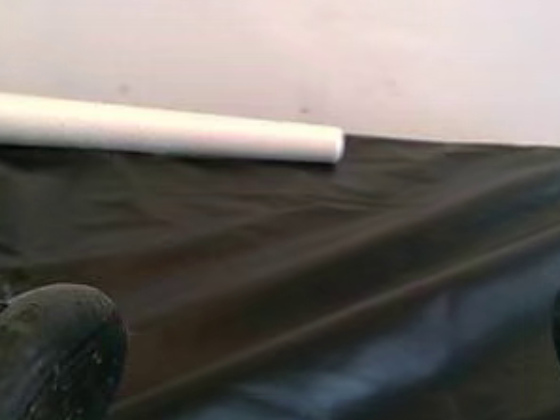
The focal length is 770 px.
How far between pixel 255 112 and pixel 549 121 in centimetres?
27.7

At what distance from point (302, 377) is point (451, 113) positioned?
1.587ft

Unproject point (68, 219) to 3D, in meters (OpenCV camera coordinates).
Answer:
(-0.113, 0.005, 0.406)

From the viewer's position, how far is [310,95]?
2.246 feet

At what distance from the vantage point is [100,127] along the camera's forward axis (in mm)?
521

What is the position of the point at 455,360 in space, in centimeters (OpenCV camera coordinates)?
(6.8, 5.8, 29.2)

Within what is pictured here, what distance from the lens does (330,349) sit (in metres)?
0.287

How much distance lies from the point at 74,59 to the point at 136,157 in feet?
0.600

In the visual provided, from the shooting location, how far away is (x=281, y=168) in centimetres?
53.4

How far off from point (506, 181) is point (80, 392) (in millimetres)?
502

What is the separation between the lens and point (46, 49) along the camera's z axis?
652 mm

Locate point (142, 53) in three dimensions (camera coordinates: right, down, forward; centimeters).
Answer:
(-11.9, -13.5, 66.1)

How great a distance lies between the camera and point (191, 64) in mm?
667

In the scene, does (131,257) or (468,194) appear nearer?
(131,257)

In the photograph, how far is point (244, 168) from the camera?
526 mm

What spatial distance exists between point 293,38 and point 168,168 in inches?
8.67

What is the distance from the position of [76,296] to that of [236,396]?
17.1 centimetres

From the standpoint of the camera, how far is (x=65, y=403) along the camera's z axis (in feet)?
0.253

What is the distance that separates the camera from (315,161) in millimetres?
554
